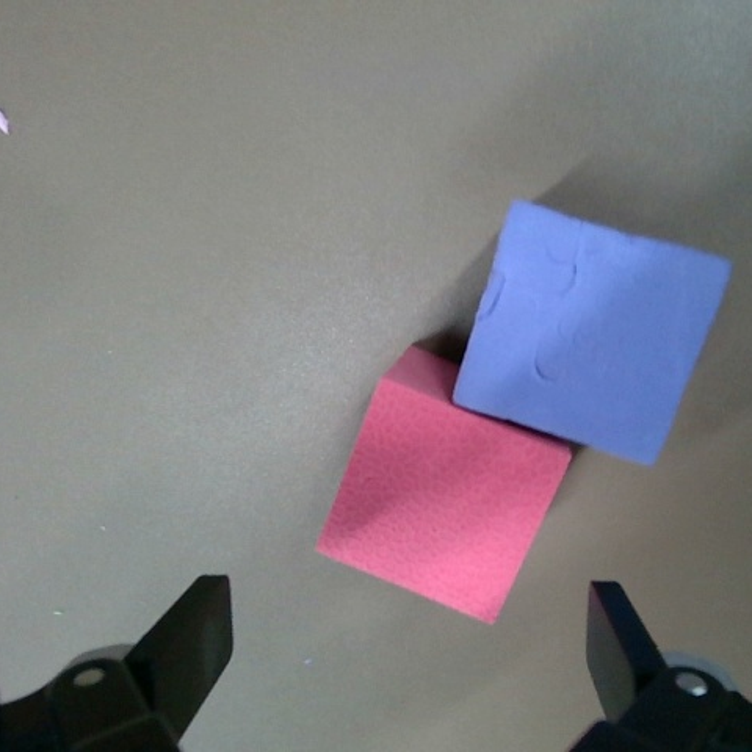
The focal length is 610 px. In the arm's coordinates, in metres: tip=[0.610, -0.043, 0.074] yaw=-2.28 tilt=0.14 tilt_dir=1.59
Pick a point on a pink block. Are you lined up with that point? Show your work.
Pink block: at (448, 489)
Where the gripper would land: (421, 574)
Gap right in the image ~ 0.008 m
Gap up in the image ~ 0.027 m
Image right, in the arm's axes = (cos(yaw), sin(yaw)) = (cos(-2.28), sin(-2.28)) = (-0.651, -0.759)
Image up, in the arm's axes = (-sin(yaw), cos(yaw)) = (0.759, -0.651)
Move = gap right * image right + gap up * image up = 0.008 * (-0.651, -0.759) + 0.027 * (0.759, -0.651) = (0.015, -0.024) m
Goal = tip + move = (0.610, -0.043) + (0.015, -0.024) = (0.625, -0.067) m
Distance to move = sqrt(0.015**2 + (-0.024)**2) = 0.028 m
Lined up (within 0.02 m)? 0.028 >= 0.02, so no
